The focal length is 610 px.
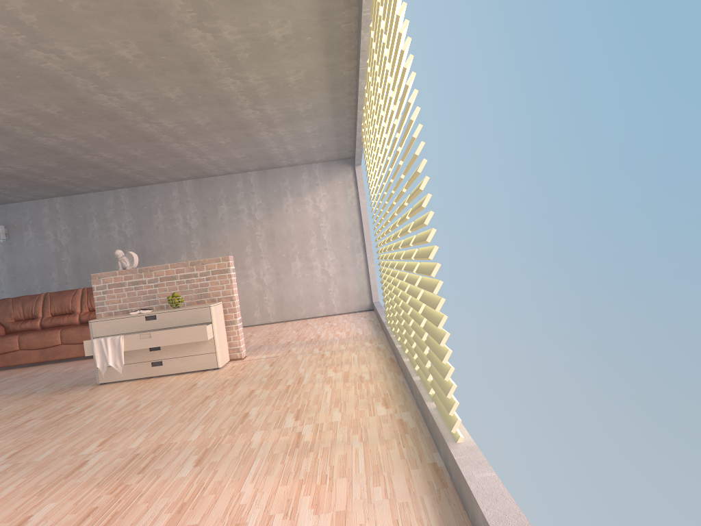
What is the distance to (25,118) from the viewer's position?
5371 mm

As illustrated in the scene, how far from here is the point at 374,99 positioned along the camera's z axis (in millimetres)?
3894

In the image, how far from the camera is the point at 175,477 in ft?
8.86

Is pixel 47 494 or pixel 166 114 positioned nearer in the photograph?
pixel 47 494

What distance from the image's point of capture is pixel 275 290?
978cm

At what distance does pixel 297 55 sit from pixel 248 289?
564cm

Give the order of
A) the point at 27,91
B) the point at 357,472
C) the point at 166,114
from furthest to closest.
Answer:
the point at 166,114, the point at 27,91, the point at 357,472

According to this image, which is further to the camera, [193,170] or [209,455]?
[193,170]

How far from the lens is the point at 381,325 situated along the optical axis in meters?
7.28

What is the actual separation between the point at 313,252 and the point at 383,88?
6.69 m

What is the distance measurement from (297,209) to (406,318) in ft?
20.5

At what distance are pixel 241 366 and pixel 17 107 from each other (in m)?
2.93

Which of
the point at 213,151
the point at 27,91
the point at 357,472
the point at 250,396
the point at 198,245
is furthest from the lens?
the point at 198,245

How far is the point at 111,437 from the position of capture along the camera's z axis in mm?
3583

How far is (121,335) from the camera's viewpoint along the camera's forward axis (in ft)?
17.9

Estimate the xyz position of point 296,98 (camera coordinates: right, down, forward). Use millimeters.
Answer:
(-527, -1587, 5876)

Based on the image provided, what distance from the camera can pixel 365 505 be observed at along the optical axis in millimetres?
2128

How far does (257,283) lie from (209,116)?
13.5ft

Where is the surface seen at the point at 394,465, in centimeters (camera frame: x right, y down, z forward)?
(18, 83, 249)

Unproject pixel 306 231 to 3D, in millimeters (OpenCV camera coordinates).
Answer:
(-711, -501, 9773)

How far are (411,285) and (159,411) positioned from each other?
2.04m

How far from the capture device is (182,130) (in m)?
6.52

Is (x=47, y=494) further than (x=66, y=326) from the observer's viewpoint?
No
